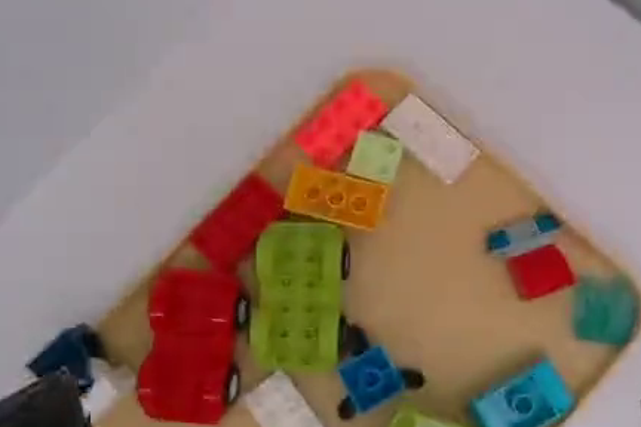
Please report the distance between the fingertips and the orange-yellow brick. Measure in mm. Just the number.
302
